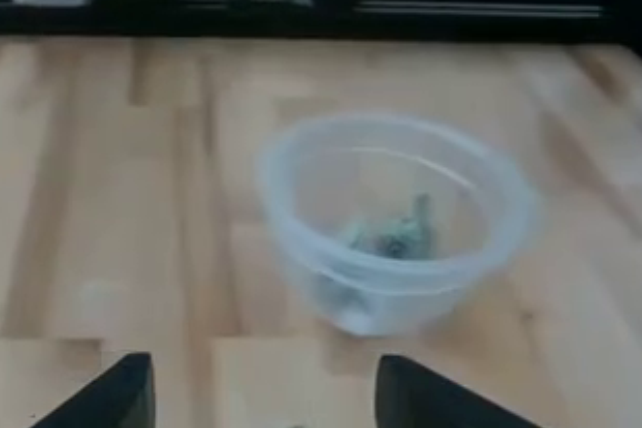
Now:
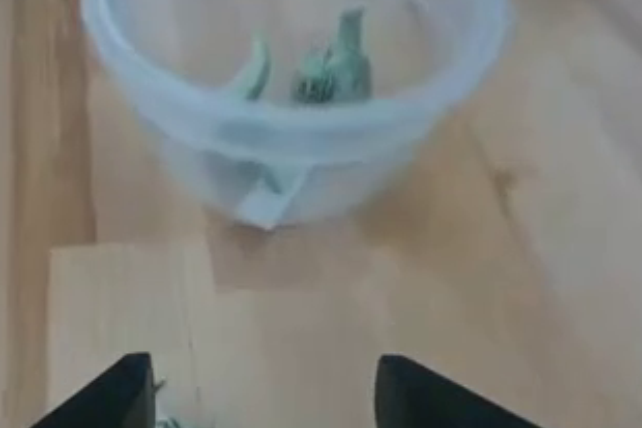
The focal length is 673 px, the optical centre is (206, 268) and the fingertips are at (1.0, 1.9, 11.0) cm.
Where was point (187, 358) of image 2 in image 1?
[308, 417]
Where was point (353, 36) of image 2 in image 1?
[422, 211]
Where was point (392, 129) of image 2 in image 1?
[450, 278]
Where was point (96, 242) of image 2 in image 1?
[242, 336]
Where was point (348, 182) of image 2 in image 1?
[416, 311]
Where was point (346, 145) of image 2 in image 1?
[418, 285]
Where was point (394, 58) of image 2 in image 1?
[452, 230]
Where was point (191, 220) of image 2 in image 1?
[308, 326]
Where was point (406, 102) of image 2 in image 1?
[461, 262]
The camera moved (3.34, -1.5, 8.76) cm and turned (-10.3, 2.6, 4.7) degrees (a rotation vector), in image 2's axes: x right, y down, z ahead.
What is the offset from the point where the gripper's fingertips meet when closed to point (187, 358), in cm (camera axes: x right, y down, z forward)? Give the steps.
Match in image 1: (308, 417)
Lens distortion: small
With the camera's turn undone = (308, 417) rotated by (10.3, -2.6, -4.7) degrees = (282, 286)
Disparity in x = 282 − 187 = 95 px
Pixels from centre = 282 − 206 = 76 px
Depth = (focal length × move right − pixels from centre × move ahead) / disparity = (673 × 3.34 − 76 × 8.76) / 95 = (2247.82 − 665.76) / 95 = 1582.06 / 95 = 16.7 cm
Right of the camera = (x − centre x) × depth / focal length = (187 − 206) × 16.7 / 673 = -0.5 cm
Down from the camera = (y − centre y) × depth / focal length = (358 − 268) × 16.7 / 673 = 2.2 cm
Offset = (right, down, depth) − fingertips = (-0.5, 2.2, 16.7) − (1.0, 1.9, 11.0) = (-1.5, 0.3, 5.7) cm
If I closed now, would that point be between the fingertips? no
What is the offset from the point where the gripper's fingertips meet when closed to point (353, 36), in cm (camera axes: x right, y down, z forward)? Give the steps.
Match in image 1: (422, 211)
Lens distortion: small
With the camera's turn undone = (422, 211) rotated by (10.3, -2.6, -4.7) degrees = (385, 71)
Disparity in y = 71 − 36 = 35 px
Pixels from centre = 71 − 268 = -197 px
Depth = (focal length × move down − pixels from centre × move ahead) / disparity = (673 × (-1.5) − (-197) × 8.76) / 35 = (-1009.5 − (-1725.72)) / 35 = 716.22 / 35 = 20.5 cm
Right of the camera = (x − centre x) × depth / focal length = (353 − 206) × 20.5 / 673 = 4.5 cm
Down from the camera = (y − centre y) × depth / focal length = (36 − 268) × 20.5 / 673 = -7.1 cm
Offset = (right, down, depth) − fingertips = (4.5, -7.1, 20.5) − (1.0, 1.9, 11.0) = (3.5, -9.0, 9.5) cm
If I closed now, would that point be between the fingertips? no
